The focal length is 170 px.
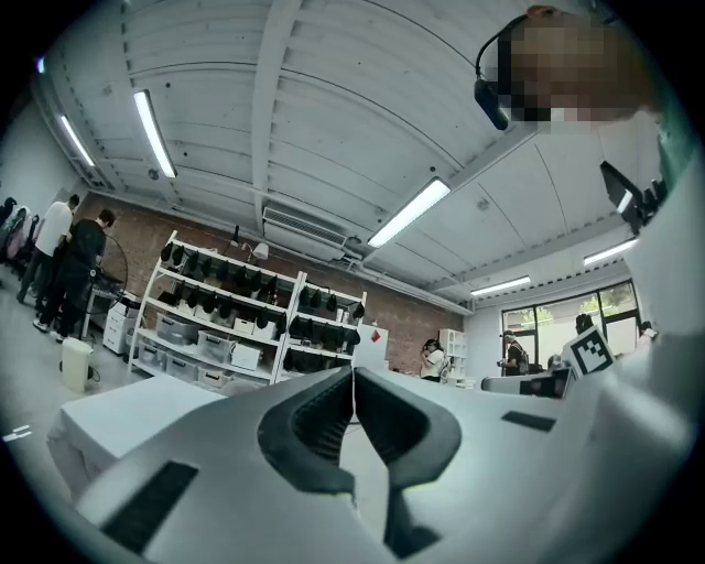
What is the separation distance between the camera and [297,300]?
227.7cm

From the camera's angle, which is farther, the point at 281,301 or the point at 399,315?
the point at 399,315

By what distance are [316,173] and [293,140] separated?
49.0cm

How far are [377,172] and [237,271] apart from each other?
2.18 metres

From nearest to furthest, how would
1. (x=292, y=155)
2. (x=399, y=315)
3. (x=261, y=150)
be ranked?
(x=261, y=150) → (x=292, y=155) → (x=399, y=315)

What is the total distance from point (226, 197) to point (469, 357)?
7.18m

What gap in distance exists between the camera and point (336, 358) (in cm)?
229.5

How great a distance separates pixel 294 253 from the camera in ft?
9.94

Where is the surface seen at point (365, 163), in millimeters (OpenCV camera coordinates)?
(152, -1355, 1617)

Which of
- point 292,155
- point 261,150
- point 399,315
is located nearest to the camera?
point 261,150

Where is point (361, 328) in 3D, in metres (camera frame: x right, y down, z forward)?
(0.164, 0.706, 2.593)

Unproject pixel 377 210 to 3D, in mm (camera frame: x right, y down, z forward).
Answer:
(373, -1071, 2282)

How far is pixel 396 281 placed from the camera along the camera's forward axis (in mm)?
3381

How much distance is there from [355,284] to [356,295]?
23.9 centimetres

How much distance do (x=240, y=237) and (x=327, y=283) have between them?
1.94 meters

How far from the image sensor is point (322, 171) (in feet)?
5.90

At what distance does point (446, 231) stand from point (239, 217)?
12.658 feet

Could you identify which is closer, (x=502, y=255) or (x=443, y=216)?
(x=443, y=216)

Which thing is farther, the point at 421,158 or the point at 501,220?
the point at 501,220

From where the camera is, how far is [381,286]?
3.78 metres

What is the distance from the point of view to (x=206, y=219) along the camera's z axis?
248.9 cm

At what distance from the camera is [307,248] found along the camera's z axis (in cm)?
294.6

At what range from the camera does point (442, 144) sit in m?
1.21
